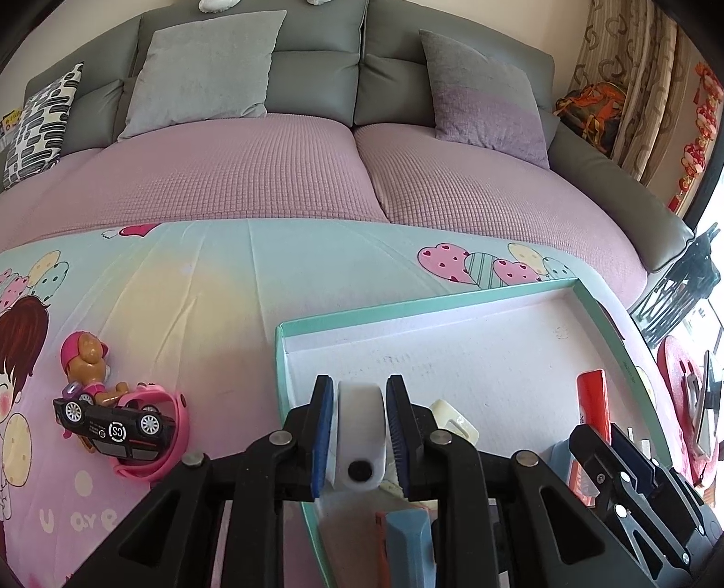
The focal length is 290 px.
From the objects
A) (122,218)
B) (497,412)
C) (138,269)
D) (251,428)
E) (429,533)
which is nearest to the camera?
(429,533)

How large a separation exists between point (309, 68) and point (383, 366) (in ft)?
2.654

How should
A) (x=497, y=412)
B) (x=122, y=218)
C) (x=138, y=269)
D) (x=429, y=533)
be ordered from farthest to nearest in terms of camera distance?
1. (x=122, y=218)
2. (x=138, y=269)
3. (x=497, y=412)
4. (x=429, y=533)

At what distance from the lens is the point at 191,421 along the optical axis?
0.441 ft

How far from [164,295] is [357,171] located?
354 millimetres

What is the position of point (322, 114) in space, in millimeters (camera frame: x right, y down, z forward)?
(-107, -500, 682)

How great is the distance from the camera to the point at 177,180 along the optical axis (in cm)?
31.9

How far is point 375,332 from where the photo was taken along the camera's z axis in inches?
7.32

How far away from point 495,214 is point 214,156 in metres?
0.442

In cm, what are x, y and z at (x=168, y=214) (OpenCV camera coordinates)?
(-22.9, -9.8, 27.7)

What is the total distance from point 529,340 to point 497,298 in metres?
0.048

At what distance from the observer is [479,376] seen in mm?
181

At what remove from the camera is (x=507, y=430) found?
155 mm

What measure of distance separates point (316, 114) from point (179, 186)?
518 mm

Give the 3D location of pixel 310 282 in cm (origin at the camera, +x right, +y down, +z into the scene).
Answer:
(-3.9, -0.9, 22.1)

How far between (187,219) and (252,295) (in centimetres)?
17.0

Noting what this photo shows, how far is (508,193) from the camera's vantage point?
431 millimetres

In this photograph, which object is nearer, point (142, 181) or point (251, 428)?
point (251, 428)

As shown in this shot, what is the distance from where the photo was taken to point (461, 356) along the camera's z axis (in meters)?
0.191

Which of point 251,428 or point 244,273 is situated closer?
point 251,428

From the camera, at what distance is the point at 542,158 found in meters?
0.671

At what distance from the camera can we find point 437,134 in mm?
608
